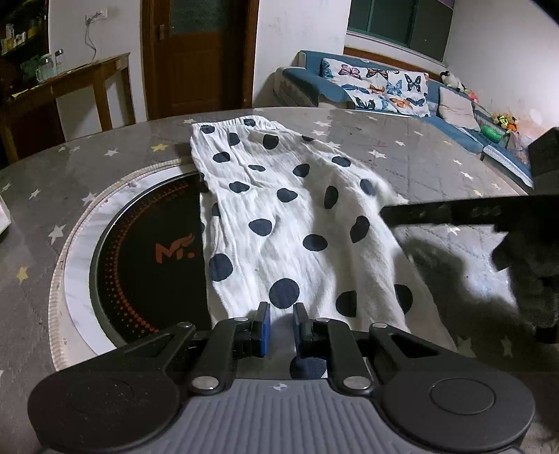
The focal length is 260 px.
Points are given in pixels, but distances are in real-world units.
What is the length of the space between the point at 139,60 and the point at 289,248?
2.08 m

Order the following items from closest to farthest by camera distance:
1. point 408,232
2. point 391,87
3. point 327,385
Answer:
point 327,385
point 408,232
point 391,87

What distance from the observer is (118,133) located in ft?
1.22

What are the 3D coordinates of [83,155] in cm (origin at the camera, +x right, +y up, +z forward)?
(-32.3, 14.9, 31.4)

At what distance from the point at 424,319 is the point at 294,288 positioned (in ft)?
0.32

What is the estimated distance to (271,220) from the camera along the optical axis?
0.716 ft

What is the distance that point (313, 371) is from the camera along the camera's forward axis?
0.13 meters

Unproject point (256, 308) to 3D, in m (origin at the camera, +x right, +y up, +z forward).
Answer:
(-0.015, -0.039, 0.162)

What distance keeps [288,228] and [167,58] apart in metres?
2.24

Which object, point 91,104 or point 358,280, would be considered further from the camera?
point 91,104

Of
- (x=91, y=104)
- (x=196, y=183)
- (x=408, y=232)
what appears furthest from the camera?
(x=91, y=104)

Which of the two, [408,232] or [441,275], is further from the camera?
[408,232]

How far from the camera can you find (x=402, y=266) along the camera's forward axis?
7.12 inches

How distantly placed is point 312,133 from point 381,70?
2.05 m

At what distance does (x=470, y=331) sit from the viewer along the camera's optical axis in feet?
0.54

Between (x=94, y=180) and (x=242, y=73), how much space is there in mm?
1944

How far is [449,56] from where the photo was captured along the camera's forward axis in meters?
2.27

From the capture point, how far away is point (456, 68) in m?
2.27

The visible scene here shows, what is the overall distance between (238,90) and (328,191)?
2216mm

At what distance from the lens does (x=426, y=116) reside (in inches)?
77.55

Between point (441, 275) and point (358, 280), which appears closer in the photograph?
point (358, 280)

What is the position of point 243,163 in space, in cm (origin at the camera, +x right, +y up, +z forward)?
(-4.2, 9.2, 27.8)

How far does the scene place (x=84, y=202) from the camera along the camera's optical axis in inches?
9.26
